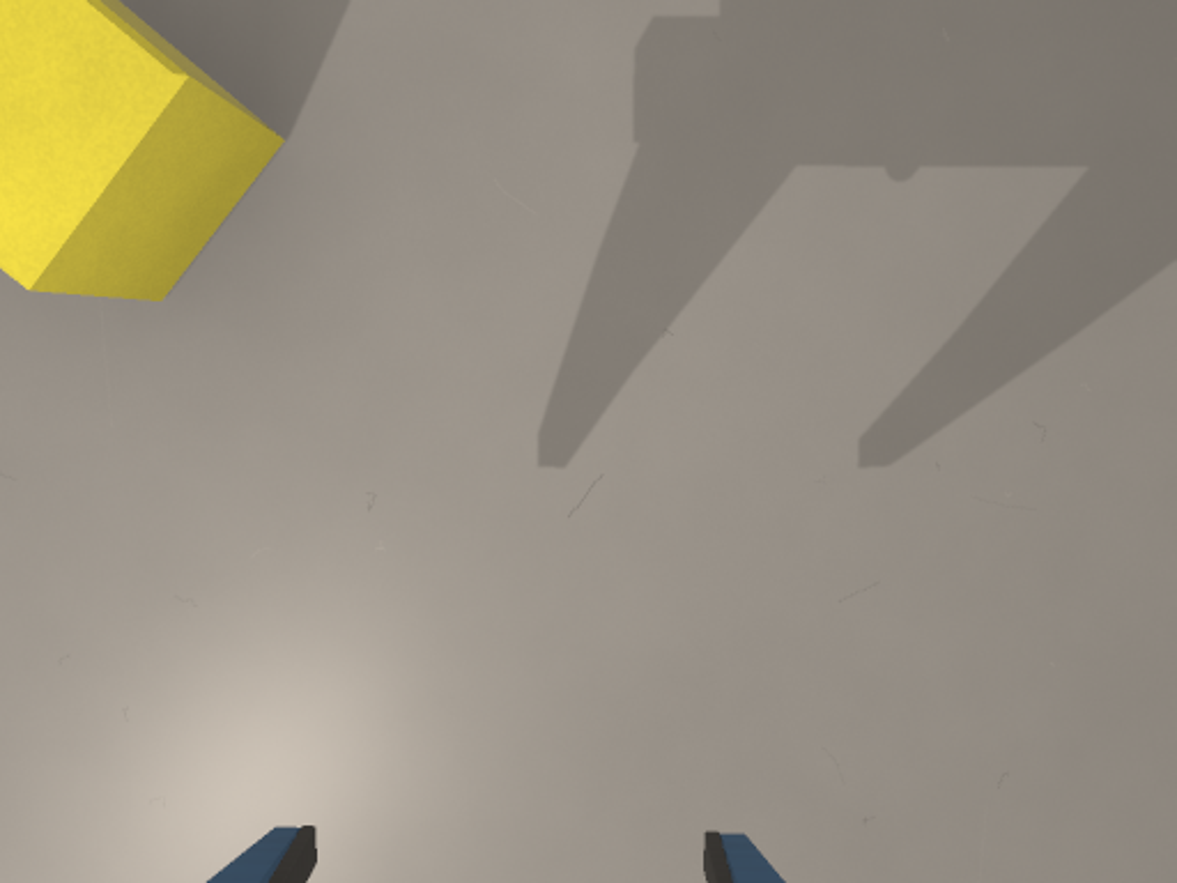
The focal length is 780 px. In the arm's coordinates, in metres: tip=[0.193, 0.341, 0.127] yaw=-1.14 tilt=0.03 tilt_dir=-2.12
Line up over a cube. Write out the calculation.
Cube: pixel (111, 150)
Going straight down, the gripper lands at: (533, 661)
Gap right in the image ≈ -0.062 m
Gap up in the image ≈ 0.099 m
Image right, in the arm's axes = (cos(yaw), sin(yaw)) = (cos(-1.14), sin(-1.14)) = (0.418, -0.909)
Image up, in the arm's axes = (-sin(yaw), cos(yaw)) = (0.909, 0.418)
Move = gap right · image right + gap up · image up = -0.062 · (0.418, -0.909) + 0.099 · (0.909, 0.418) = (0.064, 0.098) m
Target = tip + move = (0.193, 0.341) + (0.064, 0.098) = (0.257, 0.439) m
Distance to move = √(0.064² + 0.098²) = 0.117 m
Lined up before the move (within 0.02 m)? 0.117 ≥ 0.02, so no
